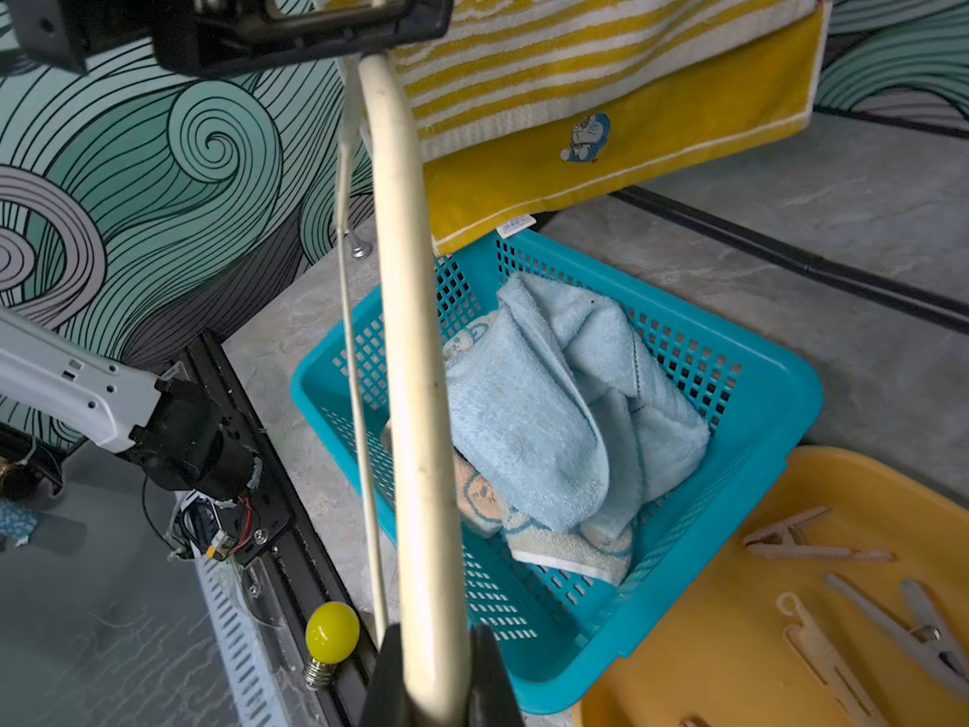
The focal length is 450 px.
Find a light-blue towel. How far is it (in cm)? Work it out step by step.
Location: (578, 429)
Endpoints: (490, 482), (654, 360)
Size in the image = sqrt((654 - 490)**2 + (482 - 360)**2) = 204 px
True size ~ 16.0 cm
Depth = focal length * true size / size in the image = 450 * 16.0 / 204 = 35.3 cm
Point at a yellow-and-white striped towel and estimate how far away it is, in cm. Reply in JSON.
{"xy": [530, 62], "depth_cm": 35.4}
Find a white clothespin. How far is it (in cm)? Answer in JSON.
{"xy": [930, 643], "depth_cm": 26.6}
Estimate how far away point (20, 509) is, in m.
0.615
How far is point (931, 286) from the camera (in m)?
0.378
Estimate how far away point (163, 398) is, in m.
0.416
